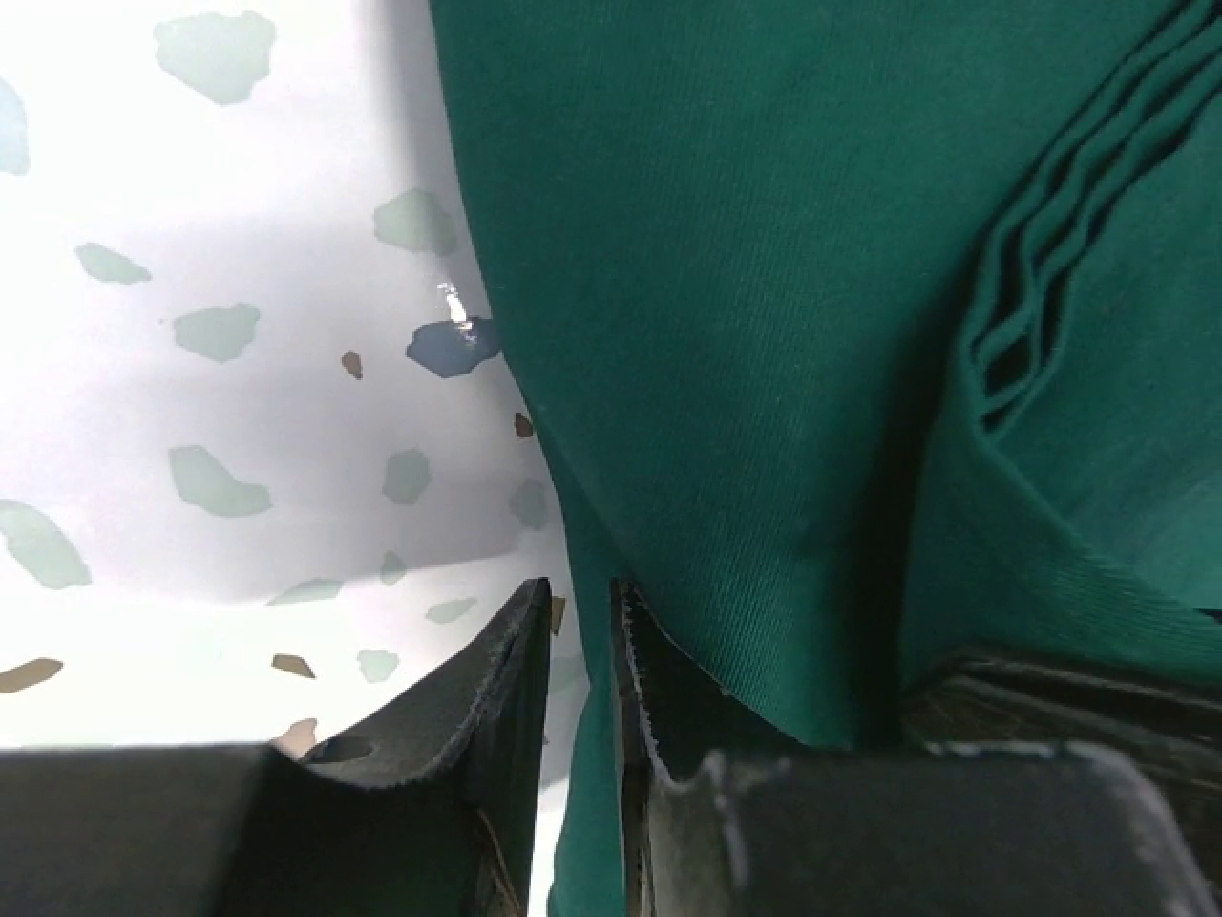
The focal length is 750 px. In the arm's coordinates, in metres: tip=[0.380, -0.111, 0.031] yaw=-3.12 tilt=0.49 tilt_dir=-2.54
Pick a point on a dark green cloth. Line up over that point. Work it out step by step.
Dark green cloth: at (736, 201)
Where the gripper would land: (556, 544)
Gap right in the image ≈ 0.012 m
Gap up in the image ≈ 0.080 m
Image right, in the arm's axes = (cos(yaw), sin(yaw)) = (cos(-3.12), sin(-3.12)) = (-1.000, -0.022)
Image up, in the arm's axes = (-sin(yaw), cos(yaw)) = (0.022, -1.000)
Move = gap right × image right + gap up × image up = 0.012 × (-1.000, -0.022) + 0.080 × (0.022, -1.000) = (-0.010, -0.080) m
New position = tip + move = (0.380, -0.111) + (-0.010, -0.080) = (0.370, -0.191) m
Length of the move = √((-0.010)² + (-0.080)²) = 0.081 m
Lined up to begin with (within 0.02 m)? 0.081 ≥ 0.02, so no
